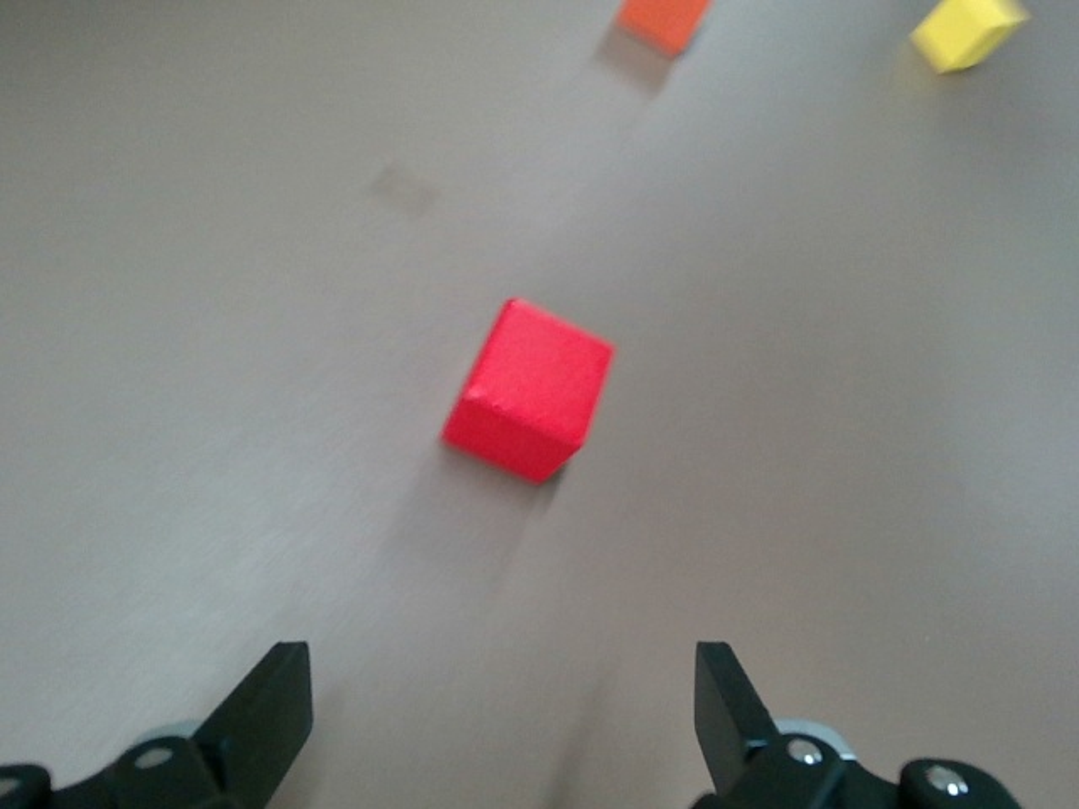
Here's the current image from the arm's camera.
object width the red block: 50 millimetres
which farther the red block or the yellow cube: the yellow cube
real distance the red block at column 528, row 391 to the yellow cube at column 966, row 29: 583 millimetres
